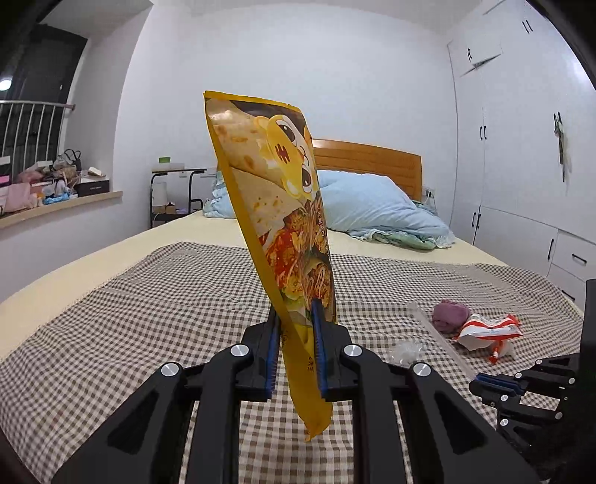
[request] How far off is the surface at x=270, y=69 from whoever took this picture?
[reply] Relative to the camera, the surface at x=270, y=69 sits at a depth of 157.1 cm.
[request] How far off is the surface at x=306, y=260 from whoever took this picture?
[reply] Relative to the camera, the surface at x=306, y=260 sits at a depth of 11.1 cm.
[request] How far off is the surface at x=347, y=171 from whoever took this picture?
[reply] Relative to the camera, the surface at x=347, y=171 sits at a depth of 171.4 cm.
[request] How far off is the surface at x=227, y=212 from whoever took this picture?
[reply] Relative to the camera, the surface at x=227, y=212 sits at a depth of 125.6 cm.
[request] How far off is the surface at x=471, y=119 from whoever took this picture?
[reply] Relative to the camera, the surface at x=471, y=119 sits at a depth of 131.6 cm.
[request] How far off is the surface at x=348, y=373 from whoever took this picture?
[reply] Relative to the camera, the surface at x=348, y=373 sits at a depth of 6.7 cm.
